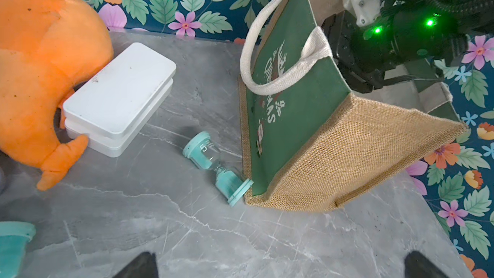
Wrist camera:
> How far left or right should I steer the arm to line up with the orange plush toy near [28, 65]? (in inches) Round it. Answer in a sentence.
I need to move sideways to line up with the orange plush toy near [28, 65], and the move is 10 in to the left.
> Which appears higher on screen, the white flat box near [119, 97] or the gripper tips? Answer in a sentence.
In the picture, the white flat box near [119, 97] appears higher than the gripper tips.
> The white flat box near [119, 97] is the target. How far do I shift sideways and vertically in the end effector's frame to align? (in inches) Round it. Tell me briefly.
It's 8 in to the left and 1 in down.
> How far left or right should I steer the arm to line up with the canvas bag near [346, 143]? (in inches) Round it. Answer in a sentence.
I need to move sideways to line up with the canvas bag near [346, 143], and the move is 3 in to the right.
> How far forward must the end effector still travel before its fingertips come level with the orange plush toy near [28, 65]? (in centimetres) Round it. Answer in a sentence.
The remaining forward travel before the fingers are even with the orange plush toy near [28, 65] is 20 cm.
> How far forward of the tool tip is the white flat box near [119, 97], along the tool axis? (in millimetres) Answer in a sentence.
The gripper's remaining advance to be level with the white flat box near [119, 97] is 222 mm.
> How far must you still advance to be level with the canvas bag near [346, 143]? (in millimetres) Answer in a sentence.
Ignoring sideways offset, the canvas bag near [346, 143] is ahead of the fingertips along the gripper's pointing direction by 176 mm.
